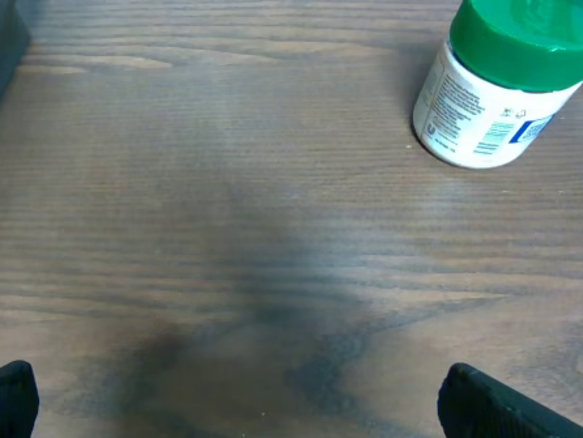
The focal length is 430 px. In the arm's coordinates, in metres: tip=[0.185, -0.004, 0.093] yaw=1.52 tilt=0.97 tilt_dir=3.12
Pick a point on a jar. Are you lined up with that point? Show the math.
Jar: at (505, 90)
Spot straight below the gripper: (240, 429)
Gap right in the picture ≈ 0.124 m
Gap up in the picture ≈ 0.138 m
Picture right, in the arm's axes = (cos(yaw), sin(yaw)) = (cos(1.52), sin(1.52)) = (0.051, 0.999)
Picture up, in the arm's axes = (-sin(yaw), cos(yaw)) = (-0.999, 0.051)
Move = gap right × picture right + gap up × picture up = 0.124 × (0.051, 0.999) + 0.138 × (-0.999, 0.051) = (-0.132, 0.131) m
Goal = tip + move = (0.185, -0.004) + (-0.132, 0.131) = (0.053, 0.127) m
Length of the move = √((-0.132)² + 0.131²) = 0.186 m
Lined up (within 0.02 m)? 0.186 ≥ 0.02, so no
